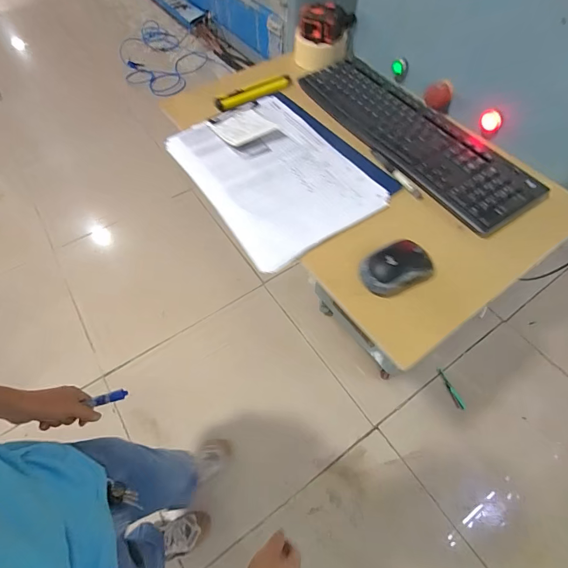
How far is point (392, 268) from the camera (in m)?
0.39
